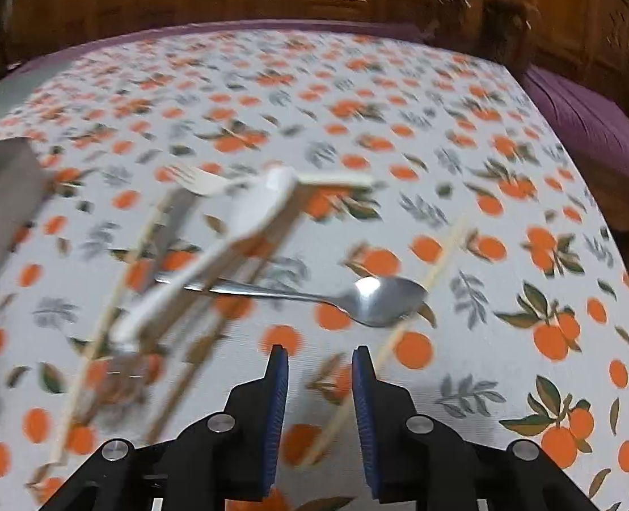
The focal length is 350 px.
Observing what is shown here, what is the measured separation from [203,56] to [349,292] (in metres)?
0.45

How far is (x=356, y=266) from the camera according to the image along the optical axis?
20.3 centimetres

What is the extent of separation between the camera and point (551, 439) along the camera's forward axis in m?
0.13

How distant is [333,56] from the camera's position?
43.5cm

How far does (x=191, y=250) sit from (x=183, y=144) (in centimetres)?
12.7

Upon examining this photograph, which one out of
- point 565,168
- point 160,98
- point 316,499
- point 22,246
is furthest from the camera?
point 160,98

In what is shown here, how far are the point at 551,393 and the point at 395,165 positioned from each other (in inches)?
7.90

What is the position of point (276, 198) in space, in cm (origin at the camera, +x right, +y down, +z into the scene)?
(-2.4, -3.6, 21.9)

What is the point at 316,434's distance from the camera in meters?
0.14

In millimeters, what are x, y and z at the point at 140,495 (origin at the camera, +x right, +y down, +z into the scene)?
(-40, 54, 59)

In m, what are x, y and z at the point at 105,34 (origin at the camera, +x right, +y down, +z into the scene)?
(-0.900, -0.963, 1.082)

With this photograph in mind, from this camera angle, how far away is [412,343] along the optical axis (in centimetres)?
17.3

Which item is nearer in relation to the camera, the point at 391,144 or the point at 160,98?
the point at 391,144

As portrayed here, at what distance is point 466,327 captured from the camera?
17.8 centimetres

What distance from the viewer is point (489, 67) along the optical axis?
0.48 m

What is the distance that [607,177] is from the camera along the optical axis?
0.59 m

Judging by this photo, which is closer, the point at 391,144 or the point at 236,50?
the point at 391,144

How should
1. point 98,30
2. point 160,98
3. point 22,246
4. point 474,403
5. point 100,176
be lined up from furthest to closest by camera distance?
point 98,30 > point 160,98 > point 100,176 > point 22,246 > point 474,403

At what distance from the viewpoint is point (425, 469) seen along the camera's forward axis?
6.2 centimetres

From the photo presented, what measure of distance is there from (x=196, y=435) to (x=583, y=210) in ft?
1.13

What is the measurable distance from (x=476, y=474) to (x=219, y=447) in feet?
0.19

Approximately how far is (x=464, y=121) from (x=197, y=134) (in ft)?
0.89

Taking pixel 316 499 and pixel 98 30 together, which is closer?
pixel 316 499
